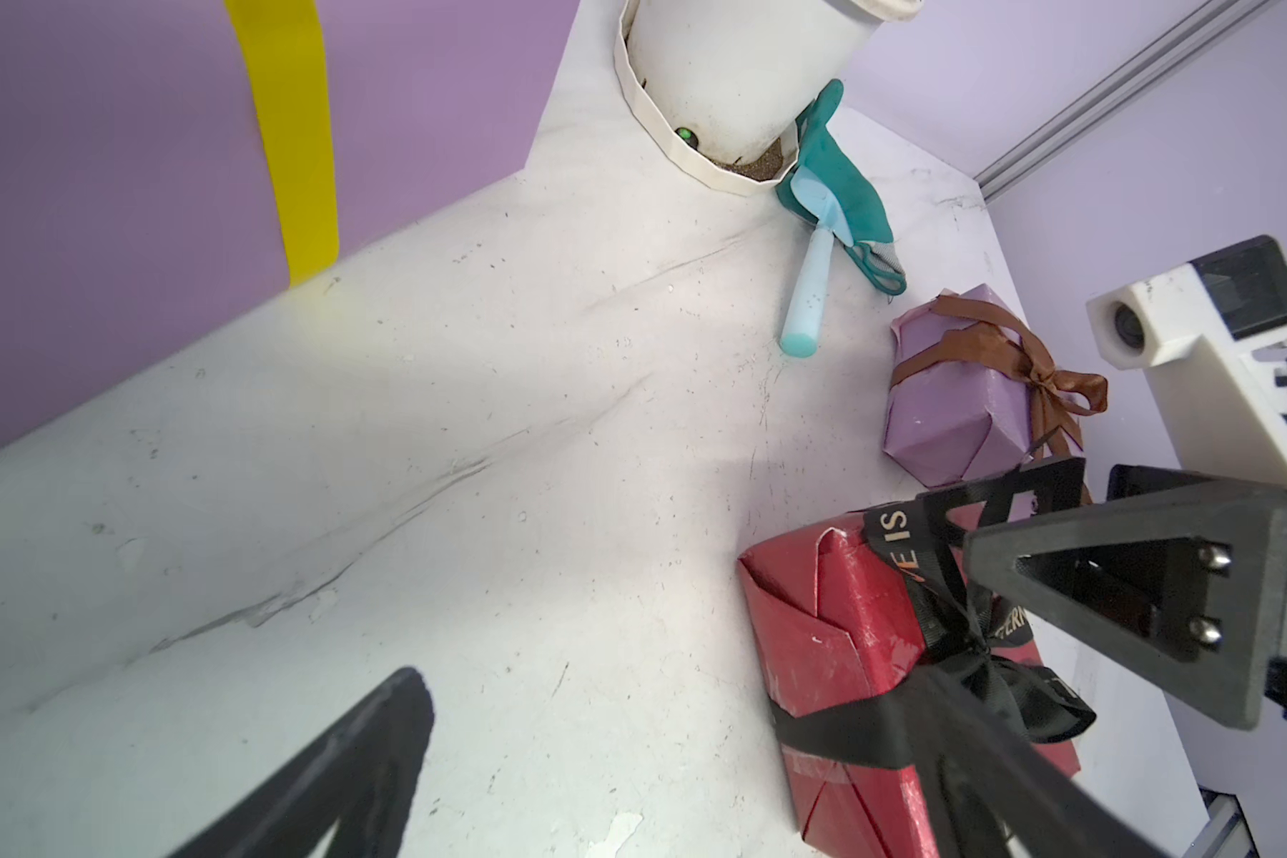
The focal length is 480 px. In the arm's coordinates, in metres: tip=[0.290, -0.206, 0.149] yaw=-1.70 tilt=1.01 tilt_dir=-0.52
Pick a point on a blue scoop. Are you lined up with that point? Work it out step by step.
Blue scoop: pixel (807, 304)
Going straight down, the gripper lands at: (512, 679)
Gap right in the picture ≈ 0.168 m
Gap up in the picture ≈ 0.220 m
Picture right, in the arm's axes = (cos(yaw), sin(yaw)) = (cos(-1.70), sin(-1.70)) = (-0.129, -0.992)
Picture up, in the arm's axes = (-sin(yaw), cos(yaw)) = (0.992, -0.129)
Move = gap right × picture right + gap up × picture up = 0.168 × (-0.129, -0.992) + 0.220 × (0.992, -0.129) = (0.197, -0.195) m
Target = tip + move = (0.290, -0.206) + (0.197, -0.195) = (0.487, -0.401) m
Length of the move = √(0.197² + (-0.195)²) = 0.277 m
Lined up (within 0.02 m)? 0.277 ≥ 0.02, so no
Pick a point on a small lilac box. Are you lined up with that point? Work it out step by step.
Small lilac box: pixel (952, 423)
Going straight down, the gripper lands at: (512, 679)
Gap right in the picture ≈ 0.260 m
Gap up in the picture ≈ 0.143 m
Picture right, in the arm's axes = (cos(yaw), sin(yaw)) = (cos(-1.70), sin(-1.70)) = (-0.129, -0.992)
Picture up, in the arm's axes = (-sin(yaw), cos(yaw)) = (0.992, -0.129)
Move = gap right × picture right + gap up × picture up = 0.260 × (-0.129, -0.992) + 0.143 × (0.992, -0.129) = (0.108, -0.276) m
Target = tip + move = (0.290, -0.206) + (0.108, -0.276) = (0.398, -0.482) m
Length of the move = √(0.108² + (-0.276)²) = 0.296 m
Lined up (within 0.02 m)? 0.296 ≥ 0.02, so no
